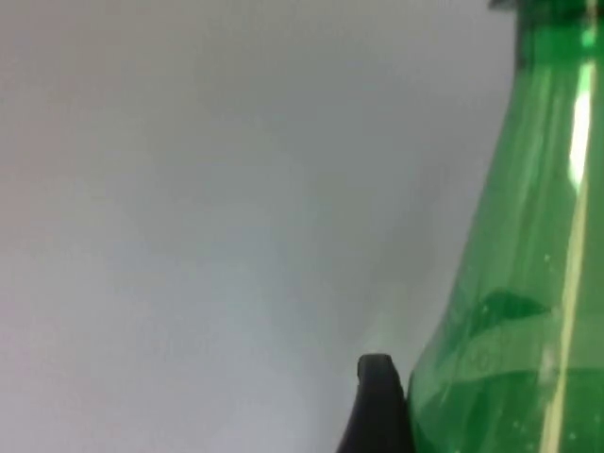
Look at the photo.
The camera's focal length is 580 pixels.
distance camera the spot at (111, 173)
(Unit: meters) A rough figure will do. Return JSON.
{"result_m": 0.18}

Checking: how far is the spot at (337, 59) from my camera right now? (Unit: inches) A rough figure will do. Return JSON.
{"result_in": 7}

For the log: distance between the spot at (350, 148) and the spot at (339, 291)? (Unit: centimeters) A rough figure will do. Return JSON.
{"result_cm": 5}

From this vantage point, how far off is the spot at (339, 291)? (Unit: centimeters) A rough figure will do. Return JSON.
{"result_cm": 20}

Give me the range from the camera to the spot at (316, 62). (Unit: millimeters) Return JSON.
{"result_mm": 182}

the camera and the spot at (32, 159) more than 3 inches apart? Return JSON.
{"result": true}

